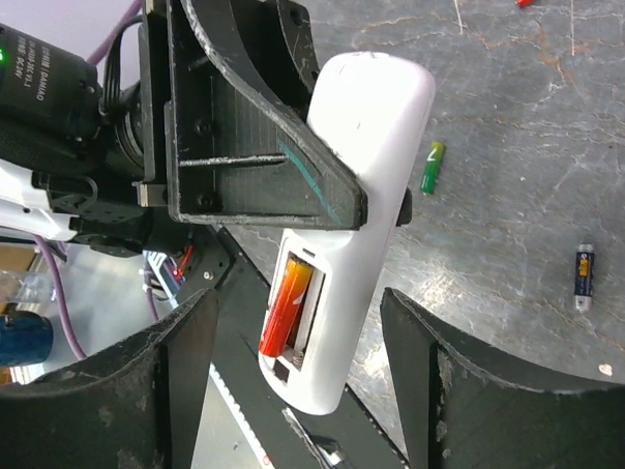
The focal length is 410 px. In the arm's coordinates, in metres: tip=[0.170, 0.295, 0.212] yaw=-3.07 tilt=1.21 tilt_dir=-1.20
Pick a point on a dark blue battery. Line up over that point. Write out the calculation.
Dark blue battery: pixel (585, 275)
Where the gripper would land: (310, 298)
Offset right in the picture ≈ 0.082 m
Offset up in the picture ≈ 0.020 m
Picture right, in the arm's axes = (cos(yaw), sin(yaw)) = (cos(-3.07), sin(-3.07)) = (-0.997, -0.072)
Picture up, in the arm's axes = (-sin(yaw), cos(yaw)) = (0.072, -0.997)
Move = offset right · picture right + offset up · picture up = 0.082 · (-0.997, -0.072) + 0.020 · (0.072, -0.997) = (-0.080, -0.026) m
New position = tip + move = (0.170, 0.295) + (-0.080, -0.026) = (0.090, 0.269) m
Distance to move = √((-0.080)² + (-0.026)²) = 0.084 m
Lined up to begin with (within 0.02 m)? 0.084 ≥ 0.02, so no
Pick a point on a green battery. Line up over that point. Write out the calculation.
Green battery: pixel (432, 167)
Where the gripper would land: (310, 298)
Offset right in the picture ≈ -0.009 m, ignoring height (the point only appears right of the landing spot because of the viewpoint)
Offset up in the picture ≈ 0.118 m
Picture right, in the arm's axes = (cos(yaw), sin(yaw)) = (cos(-3.07), sin(-3.07)) = (-0.997, -0.072)
Picture up, in the arm's axes = (-sin(yaw), cos(yaw)) = (0.072, -0.997)
Move = offset right · picture right + offset up · picture up = -0.009 · (-0.997, -0.072) + 0.118 · (0.072, -0.997) = (0.017, -0.117) m
New position = tip + move = (0.170, 0.295) + (0.017, -0.117) = (0.187, 0.178) m
Distance to move = √(0.017² + (-0.117)²) = 0.118 m
Lined up to begin with (within 0.02 m)? 0.118 ≥ 0.02, so no
